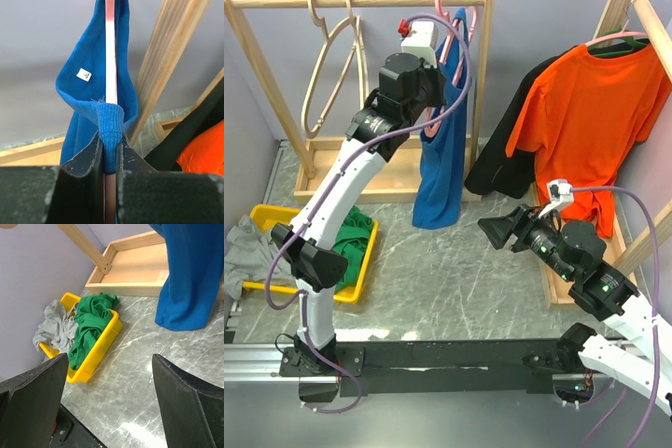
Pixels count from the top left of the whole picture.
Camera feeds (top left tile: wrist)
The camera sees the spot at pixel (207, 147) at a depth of 11.7 in.
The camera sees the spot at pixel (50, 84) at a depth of 17.6 in.
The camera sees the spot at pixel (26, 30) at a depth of 13.0 in.
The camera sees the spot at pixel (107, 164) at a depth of 3.4 in.
